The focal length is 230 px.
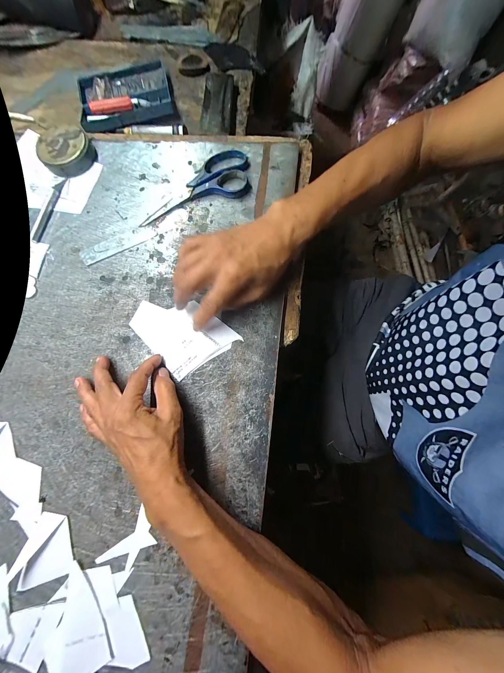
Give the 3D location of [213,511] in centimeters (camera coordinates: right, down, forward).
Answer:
(-3.7, 16.7, 21.9)

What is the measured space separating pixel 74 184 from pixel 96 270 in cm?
15.7

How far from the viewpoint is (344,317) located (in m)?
0.488

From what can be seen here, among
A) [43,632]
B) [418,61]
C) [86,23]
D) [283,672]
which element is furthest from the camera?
[418,61]

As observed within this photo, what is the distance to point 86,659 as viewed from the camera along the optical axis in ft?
0.723

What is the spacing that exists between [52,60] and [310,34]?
0.662 metres

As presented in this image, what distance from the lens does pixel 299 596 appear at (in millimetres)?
197

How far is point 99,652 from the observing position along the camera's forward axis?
0.223 meters

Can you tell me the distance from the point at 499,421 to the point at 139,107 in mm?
635

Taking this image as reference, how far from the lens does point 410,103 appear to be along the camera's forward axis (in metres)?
1.054

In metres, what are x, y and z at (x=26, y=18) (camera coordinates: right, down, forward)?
(-0.454, -0.640, 0.462)

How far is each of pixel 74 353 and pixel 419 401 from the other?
43.0 centimetres

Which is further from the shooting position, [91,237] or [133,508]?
[91,237]

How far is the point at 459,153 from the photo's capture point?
9.35 inches

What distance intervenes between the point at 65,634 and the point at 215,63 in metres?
0.851

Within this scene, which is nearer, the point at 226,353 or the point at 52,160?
the point at 226,353

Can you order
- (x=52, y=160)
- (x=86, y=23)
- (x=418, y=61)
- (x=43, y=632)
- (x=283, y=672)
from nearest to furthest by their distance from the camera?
(x=283, y=672) → (x=43, y=632) → (x=52, y=160) → (x=86, y=23) → (x=418, y=61)

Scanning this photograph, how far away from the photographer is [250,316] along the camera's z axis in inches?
11.75

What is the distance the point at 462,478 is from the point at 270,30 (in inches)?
40.38

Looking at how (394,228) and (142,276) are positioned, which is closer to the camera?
(142,276)

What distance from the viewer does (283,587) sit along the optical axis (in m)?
0.197

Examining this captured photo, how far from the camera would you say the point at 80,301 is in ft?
1.023

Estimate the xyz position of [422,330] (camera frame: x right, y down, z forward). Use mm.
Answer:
(200, -6, 269)
